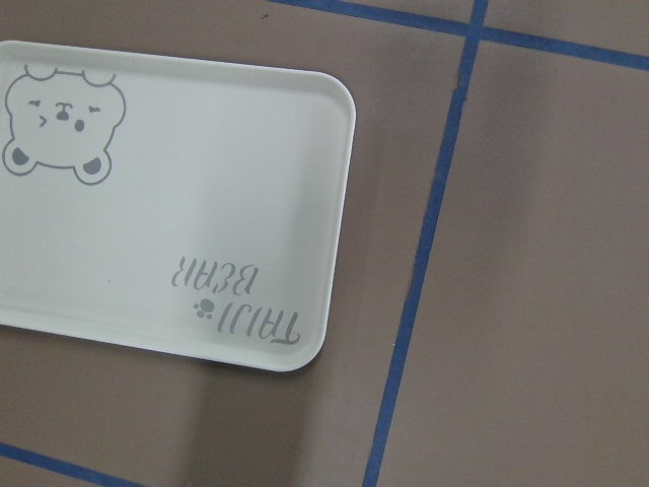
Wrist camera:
Camera distance of point <628, 383>?

334 mm

camera to point <58, 40> distance pls

379 mm

Estimate depth: point <454, 429>.

343 mm

Say the depth of point <377, 98>.

355 mm

how far is point <58, 40> from point <115, 389> in real life

284 mm

How far is point <115, 389> from where the picture was taken?

365 mm

How far off is point <106, 266> from whoever took this picture?

369 mm

